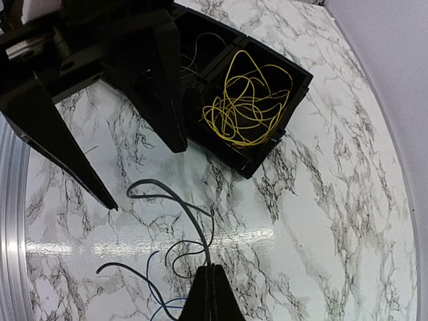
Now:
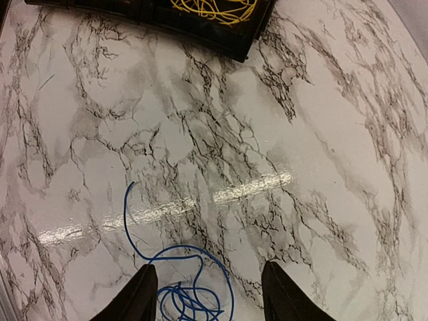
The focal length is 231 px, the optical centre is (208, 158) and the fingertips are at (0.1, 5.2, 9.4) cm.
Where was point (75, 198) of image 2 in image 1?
[107, 252]
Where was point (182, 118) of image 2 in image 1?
[198, 211]
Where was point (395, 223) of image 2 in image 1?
[342, 299]
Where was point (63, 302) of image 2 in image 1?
out of view
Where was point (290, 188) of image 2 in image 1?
[264, 270]
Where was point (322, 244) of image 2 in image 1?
[281, 309]
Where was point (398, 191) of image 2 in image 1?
[348, 277]
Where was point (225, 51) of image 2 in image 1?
[237, 168]
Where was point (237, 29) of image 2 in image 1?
[248, 152]
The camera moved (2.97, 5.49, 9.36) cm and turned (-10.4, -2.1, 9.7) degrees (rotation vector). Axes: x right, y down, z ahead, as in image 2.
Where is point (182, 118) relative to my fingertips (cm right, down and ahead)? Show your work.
Match in image 1: (198, 211)
Lens distortion: small
With the camera's turn undone = (198, 211) rotated by (10.4, 2.1, -9.7) degrees = (212, 169)
Shift in y = 169 - 118 = 51 px
Pixels from centre = 169 - 158 = 11 px
Depth = (focal length × move down - pixels from centre × move ahead) / shift = (231 × 5.49 - 11 × 9.36) / 51 = (1268.19 - 102.96) / 51 = 1165.23 / 51 = 22.8 cm
Right of the camera = (x - centre x) × depth / focal length = (182 - 208) × 22.8 / 231 = -2.6 cm
Down from the camera = (y - centre y) × depth / focal length = (118 - 158) × 22.8 / 231 = -3.9 cm
Offset = (right, down, depth) - fingertips = (-2.6, -3.9, 22.8) - (0.1, 5.2, 9.4) = (-2.7, -9.1, 13.4) cm
Between the fingers? no
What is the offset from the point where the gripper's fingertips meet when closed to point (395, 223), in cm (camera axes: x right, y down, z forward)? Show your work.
Match in image 1: (342, 299)
Lens distortion: large, but it mostly cancels out here
With the camera's turn undone = (342, 299) rotated by (10.4, 2.1, -9.7) degrees = (360, 226)
Shift in x = 360 - 395 = -35 px
Pixels from centre = 360 - 208 = 152 px
Depth = (focal length × move right - pixels from centre × move ahead) / shift = (231 × 2.97 - 152 × 9.36) / (-35) = (686.07 - 1422.72) / (-35) = -736.65 / (-35) = 21.0 cm
Right of the camera ≈ 22.9 cm
Down from the camera ≈ 7.9 cm
Offset = (right, down, depth) - fingertips = (22.9, 7.9, 21.0) - (0.1, 5.2, 9.4) = (22.8, 2.7, 11.6) cm
Between the fingers? no
